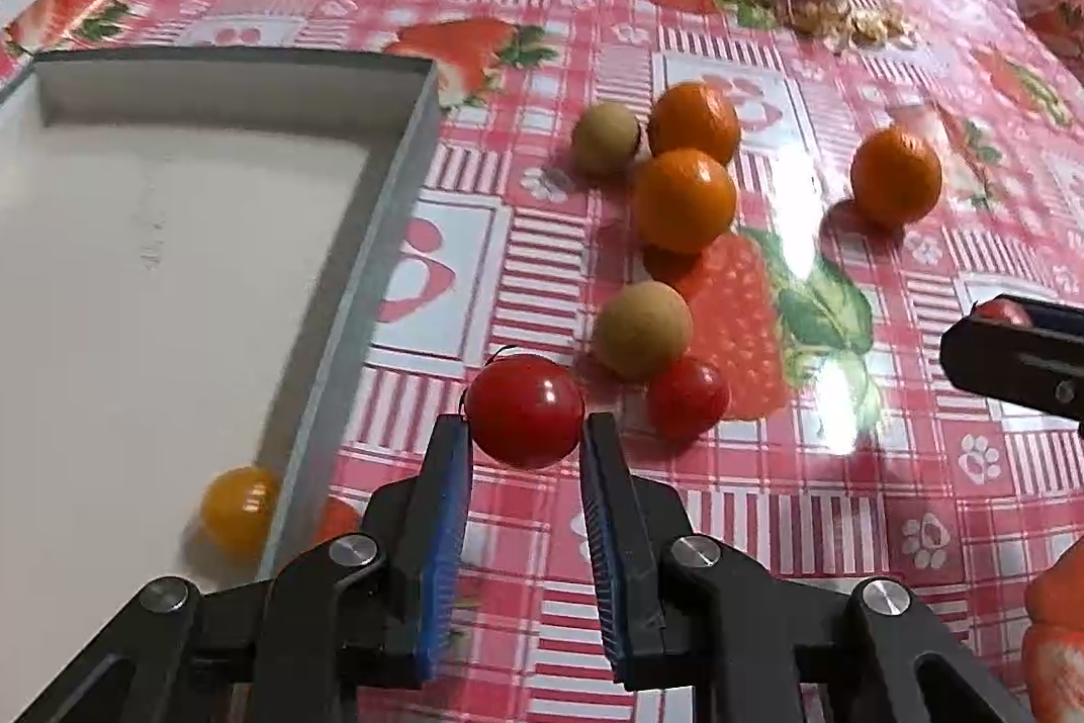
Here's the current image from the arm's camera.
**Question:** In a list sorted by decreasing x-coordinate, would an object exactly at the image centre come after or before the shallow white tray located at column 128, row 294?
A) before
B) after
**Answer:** A

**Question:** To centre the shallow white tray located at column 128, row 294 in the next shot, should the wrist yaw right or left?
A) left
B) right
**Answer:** A

